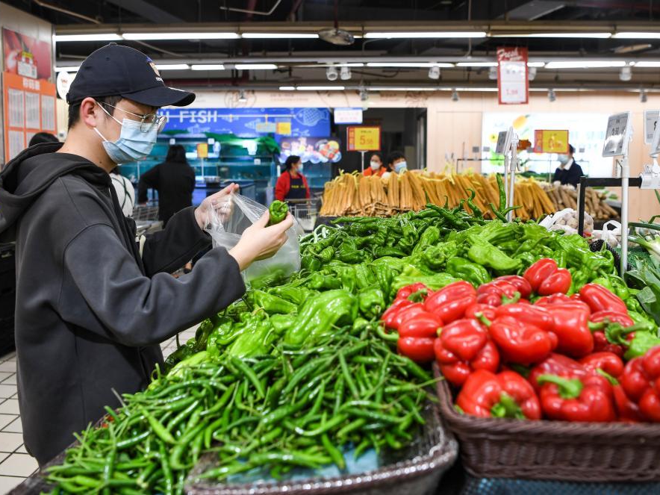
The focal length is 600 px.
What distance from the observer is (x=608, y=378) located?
152 centimetres

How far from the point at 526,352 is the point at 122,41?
12.0 m

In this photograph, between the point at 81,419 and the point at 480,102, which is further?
the point at 480,102

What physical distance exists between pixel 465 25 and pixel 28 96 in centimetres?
636

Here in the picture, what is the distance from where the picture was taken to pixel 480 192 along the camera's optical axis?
22.5ft

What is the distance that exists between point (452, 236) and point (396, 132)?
46.0ft

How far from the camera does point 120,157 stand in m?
2.22

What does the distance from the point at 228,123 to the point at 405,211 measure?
30.7 feet

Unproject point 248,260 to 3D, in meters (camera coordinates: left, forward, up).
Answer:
(0.27, 2.03, -0.05)

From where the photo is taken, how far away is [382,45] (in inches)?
602

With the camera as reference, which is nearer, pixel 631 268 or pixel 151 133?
pixel 151 133

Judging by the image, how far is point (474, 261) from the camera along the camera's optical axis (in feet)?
8.08

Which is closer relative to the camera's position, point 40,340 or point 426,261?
point 40,340

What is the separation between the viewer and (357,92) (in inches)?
614

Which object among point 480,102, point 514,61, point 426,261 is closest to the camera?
point 426,261

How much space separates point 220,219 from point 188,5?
38.1 ft

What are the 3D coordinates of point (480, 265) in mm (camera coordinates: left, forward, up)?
(-614, 2427, -73)

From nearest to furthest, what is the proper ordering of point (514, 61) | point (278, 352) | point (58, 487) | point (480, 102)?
point (58, 487) → point (278, 352) → point (514, 61) → point (480, 102)

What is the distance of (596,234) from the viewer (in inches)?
162

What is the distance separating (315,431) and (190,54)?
12906 millimetres

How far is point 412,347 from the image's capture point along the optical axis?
168 cm

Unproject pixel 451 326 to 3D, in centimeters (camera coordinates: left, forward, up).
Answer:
(-32, 159, -21)

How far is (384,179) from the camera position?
709 centimetres
